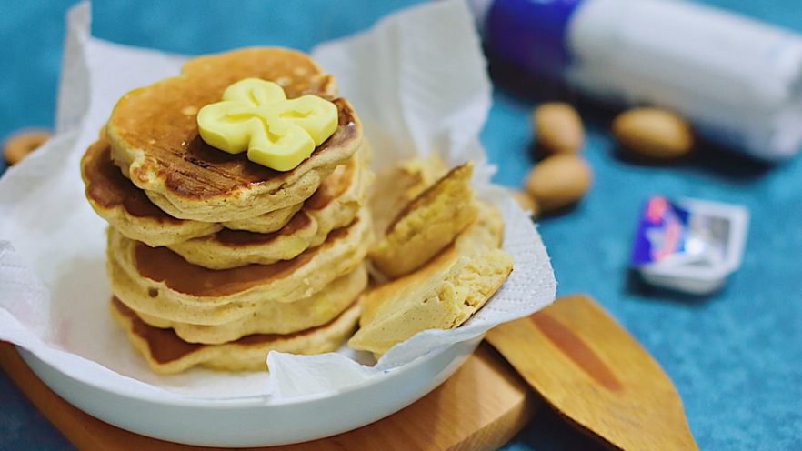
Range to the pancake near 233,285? The distance between the camera and the pancake near 233,285 comes out to 0.442 m.
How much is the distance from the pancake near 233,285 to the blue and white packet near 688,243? The vector from the pancake near 233,285 to the blue and white packet near 688,243 has a length of 0.222 m.
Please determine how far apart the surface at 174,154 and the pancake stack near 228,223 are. The pancake stack near 228,223 lies at a distance from the surface at 174,154 of about 0.029 m.
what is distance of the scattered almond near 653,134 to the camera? The distance between the lens and the scattered almond near 653,134 is 0.646 m.
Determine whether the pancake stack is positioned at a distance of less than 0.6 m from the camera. yes
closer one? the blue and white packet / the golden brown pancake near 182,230 Depth-wise, of the blue and white packet and the golden brown pancake near 182,230, the nearer is the golden brown pancake.
